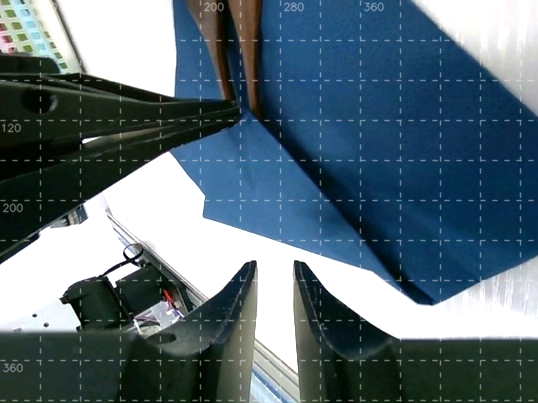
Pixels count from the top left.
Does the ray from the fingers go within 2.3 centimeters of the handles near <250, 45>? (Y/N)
N.
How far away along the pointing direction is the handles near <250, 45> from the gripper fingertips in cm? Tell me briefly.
Approximately 7.7 centimeters.
